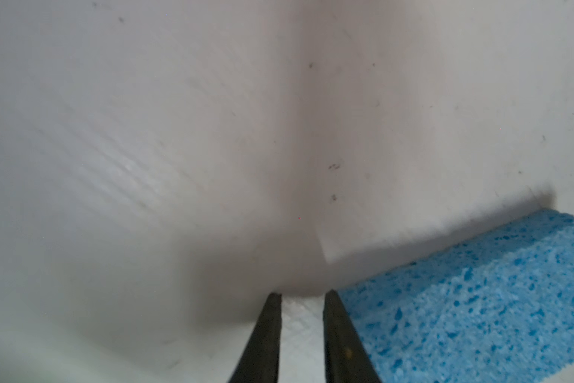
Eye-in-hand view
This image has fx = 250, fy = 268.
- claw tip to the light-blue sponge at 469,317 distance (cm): 6.6
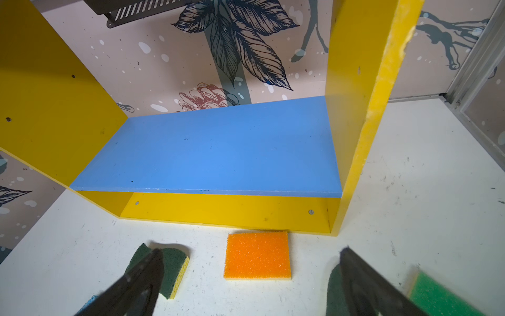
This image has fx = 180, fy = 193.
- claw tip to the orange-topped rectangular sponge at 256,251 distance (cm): 24.6
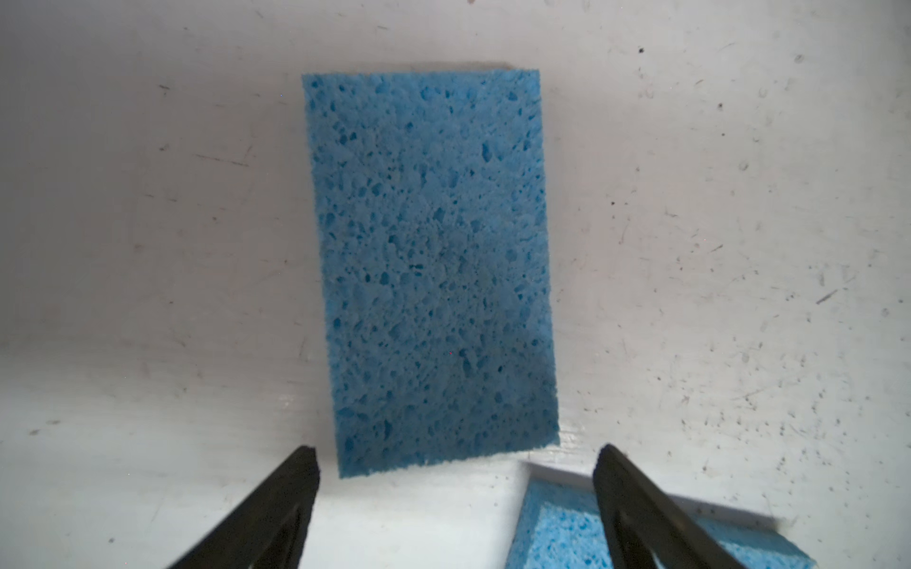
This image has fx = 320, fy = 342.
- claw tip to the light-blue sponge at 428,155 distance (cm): 8.8
